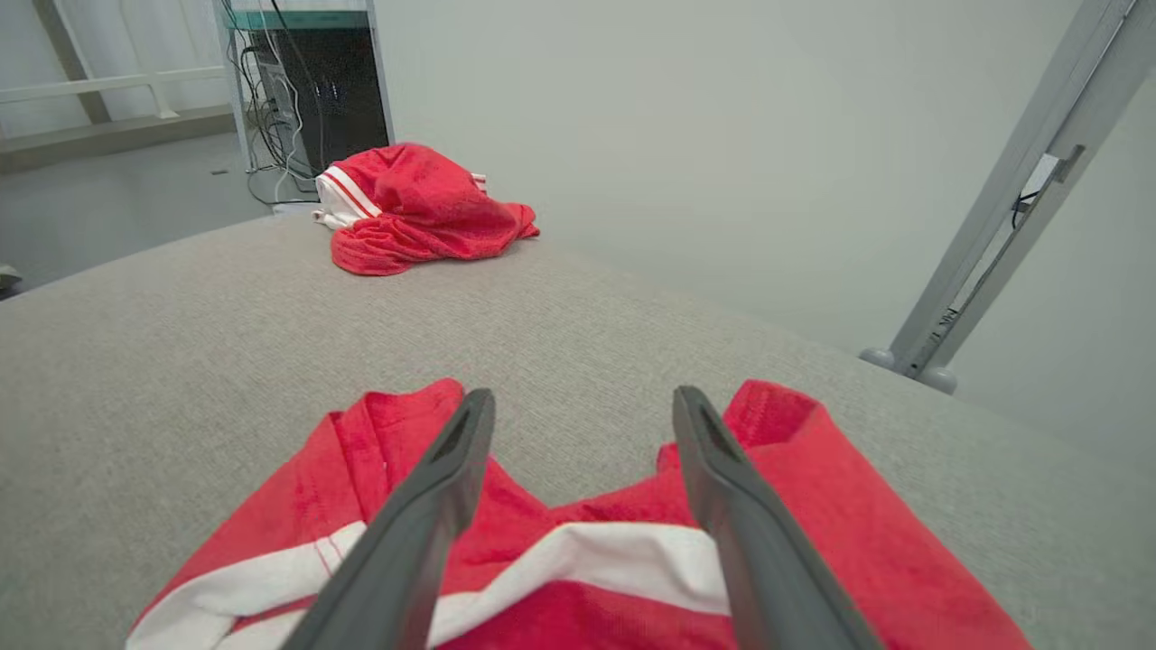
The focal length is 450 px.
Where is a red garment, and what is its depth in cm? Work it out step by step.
Location: (435, 219)
Opposite edges: (418, 145), (438, 258)
Span in the image = √((438 − 418)² + (258 − 145)²) = 115 px
Real span ≈ 9.0 cm
Depth = focal length × real span ÷ span in the image = 450 × 9.0 ÷ 115 = 35.2 cm
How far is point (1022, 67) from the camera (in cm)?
38.4
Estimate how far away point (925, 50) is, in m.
0.419
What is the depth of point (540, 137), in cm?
73.0
